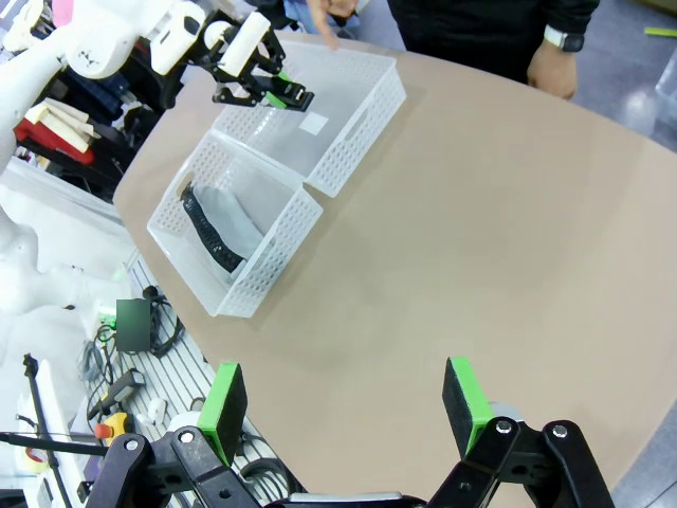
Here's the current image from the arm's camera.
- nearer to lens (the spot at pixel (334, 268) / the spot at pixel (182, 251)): the spot at pixel (334, 268)
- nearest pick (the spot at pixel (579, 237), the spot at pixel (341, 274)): the spot at pixel (579, 237)
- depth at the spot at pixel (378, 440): 405 millimeters
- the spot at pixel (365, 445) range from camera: 410 millimeters
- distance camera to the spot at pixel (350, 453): 415 millimeters
